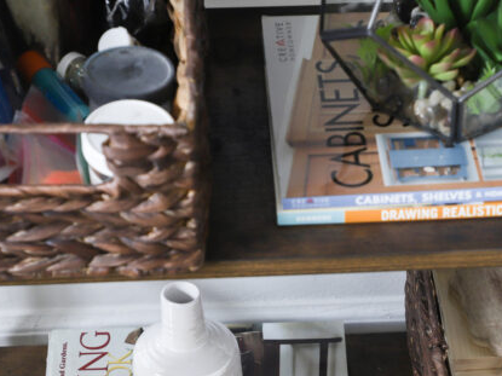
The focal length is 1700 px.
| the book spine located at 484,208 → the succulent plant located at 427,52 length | 113 mm |
